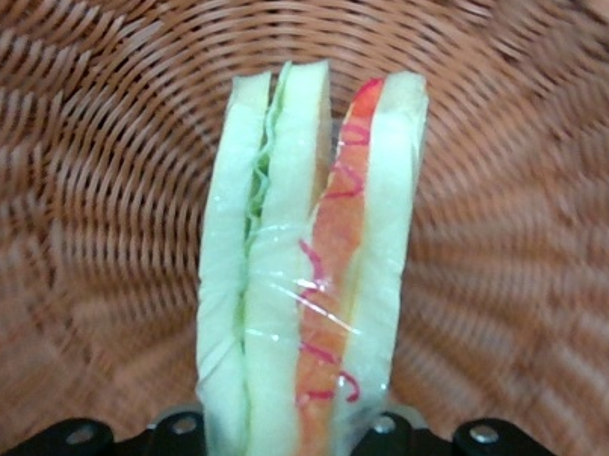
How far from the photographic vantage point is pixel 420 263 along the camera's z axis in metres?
0.240

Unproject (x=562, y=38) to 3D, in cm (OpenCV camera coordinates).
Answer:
(8.9, -6.5, 19.2)

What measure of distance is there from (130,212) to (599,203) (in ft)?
0.614

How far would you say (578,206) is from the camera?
223mm

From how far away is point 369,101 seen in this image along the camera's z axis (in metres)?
0.136

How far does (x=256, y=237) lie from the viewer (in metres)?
0.127

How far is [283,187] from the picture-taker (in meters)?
0.129

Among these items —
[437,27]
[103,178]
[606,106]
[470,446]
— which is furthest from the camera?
[103,178]

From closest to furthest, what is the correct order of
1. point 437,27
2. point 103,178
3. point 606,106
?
point 606,106 → point 437,27 → point 103,178

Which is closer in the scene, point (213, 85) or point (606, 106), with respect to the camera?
point (606, 106)

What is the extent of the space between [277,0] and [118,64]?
69 mm

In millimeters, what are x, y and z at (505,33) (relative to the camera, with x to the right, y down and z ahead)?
(75, -72, 209)

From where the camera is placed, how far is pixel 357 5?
0.218 metres

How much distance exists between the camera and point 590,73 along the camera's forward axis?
193 millimetres

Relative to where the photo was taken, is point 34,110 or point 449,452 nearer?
point 449,452

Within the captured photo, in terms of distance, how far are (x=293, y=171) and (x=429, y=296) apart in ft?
0.437

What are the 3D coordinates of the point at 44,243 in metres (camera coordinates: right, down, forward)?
(-0.111, 0.006, 0.259)

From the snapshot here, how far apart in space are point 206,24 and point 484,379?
18.6 centimetres

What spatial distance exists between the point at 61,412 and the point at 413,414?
18.1 cm

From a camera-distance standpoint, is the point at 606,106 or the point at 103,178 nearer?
the point at 606,106

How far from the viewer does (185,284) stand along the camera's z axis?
0.838 feet

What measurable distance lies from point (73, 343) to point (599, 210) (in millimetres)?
223

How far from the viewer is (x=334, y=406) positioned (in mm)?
117
